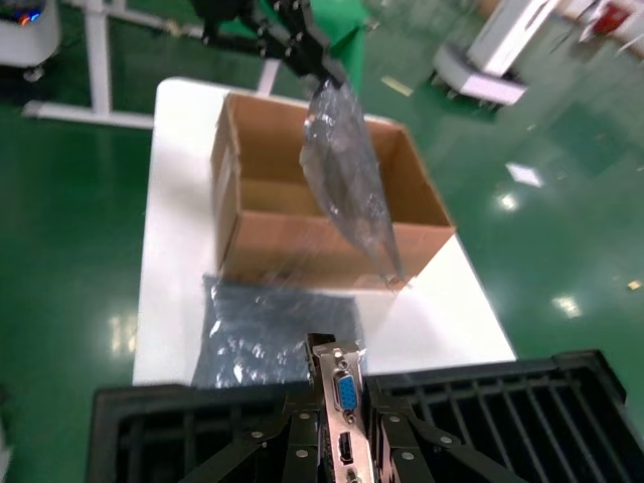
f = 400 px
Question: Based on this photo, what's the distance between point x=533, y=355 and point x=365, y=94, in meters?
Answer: 1.964 meters

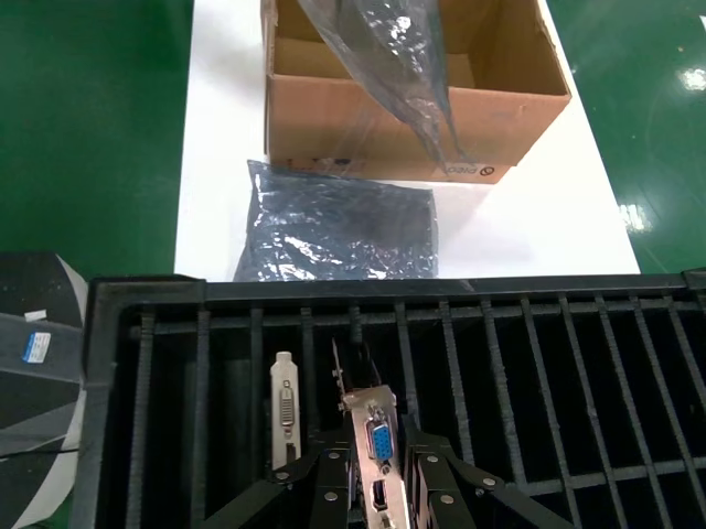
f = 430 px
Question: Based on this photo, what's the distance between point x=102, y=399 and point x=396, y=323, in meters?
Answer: 0.216 meters

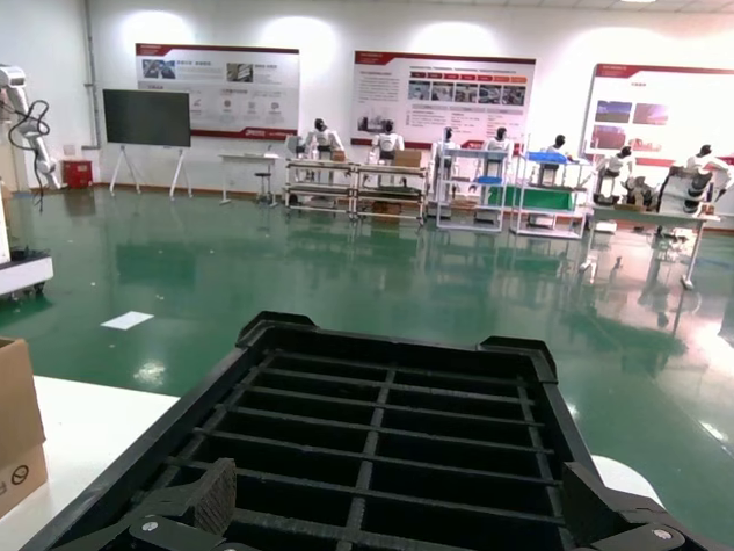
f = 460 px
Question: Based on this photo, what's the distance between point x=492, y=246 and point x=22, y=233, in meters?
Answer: 4.932 meters

